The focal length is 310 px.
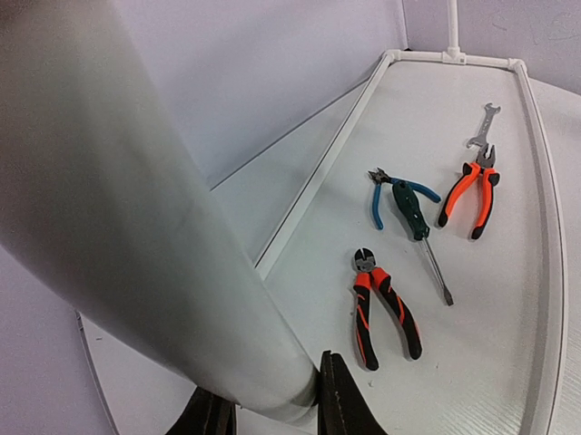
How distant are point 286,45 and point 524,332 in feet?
2.106

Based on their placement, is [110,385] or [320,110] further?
[320,110]

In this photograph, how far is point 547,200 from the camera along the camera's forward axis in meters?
0.349

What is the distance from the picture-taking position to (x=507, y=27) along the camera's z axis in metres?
0.564

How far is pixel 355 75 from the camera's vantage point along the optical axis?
29.82 inches

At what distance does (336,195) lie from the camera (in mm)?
486

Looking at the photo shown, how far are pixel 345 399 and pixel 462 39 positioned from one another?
97.5 centimetres

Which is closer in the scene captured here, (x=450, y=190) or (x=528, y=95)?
(x=450, y=190)

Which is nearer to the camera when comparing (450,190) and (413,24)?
(450,190)

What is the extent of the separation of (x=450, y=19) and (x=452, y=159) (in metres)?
0.449

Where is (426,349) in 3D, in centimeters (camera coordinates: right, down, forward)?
(15.6, 14.8, 29.0)

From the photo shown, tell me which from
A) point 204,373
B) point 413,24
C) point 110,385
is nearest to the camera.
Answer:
point 204,373

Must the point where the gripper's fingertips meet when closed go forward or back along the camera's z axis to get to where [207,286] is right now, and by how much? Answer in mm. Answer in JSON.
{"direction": "back", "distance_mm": 41}

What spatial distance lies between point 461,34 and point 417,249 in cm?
72.4

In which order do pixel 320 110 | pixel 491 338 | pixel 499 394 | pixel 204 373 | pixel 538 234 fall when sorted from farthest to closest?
pixel 320 110, pixel 538 234, pixel 491 338, pixel 499 394, pixel 204 373

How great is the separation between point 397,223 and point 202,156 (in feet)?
1.226

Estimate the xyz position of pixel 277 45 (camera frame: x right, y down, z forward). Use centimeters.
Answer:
(-0.9, -34.3, 57.5)

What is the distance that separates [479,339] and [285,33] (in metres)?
0.629

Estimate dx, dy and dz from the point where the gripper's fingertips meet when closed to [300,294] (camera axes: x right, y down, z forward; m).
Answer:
(0.024, 0.050, 0.293)

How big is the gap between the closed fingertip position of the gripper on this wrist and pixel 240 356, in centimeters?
3.9

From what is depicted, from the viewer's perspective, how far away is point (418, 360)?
285mm

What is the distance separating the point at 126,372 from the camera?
365 mm

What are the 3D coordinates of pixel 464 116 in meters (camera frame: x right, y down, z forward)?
(0.369, -0.196, 0.534)

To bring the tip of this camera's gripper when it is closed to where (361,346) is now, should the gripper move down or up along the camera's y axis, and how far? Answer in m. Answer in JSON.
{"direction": "down", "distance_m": 0.090}

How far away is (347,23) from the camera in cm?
66.2

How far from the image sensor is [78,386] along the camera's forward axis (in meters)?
0.331

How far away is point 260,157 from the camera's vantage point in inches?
24.38
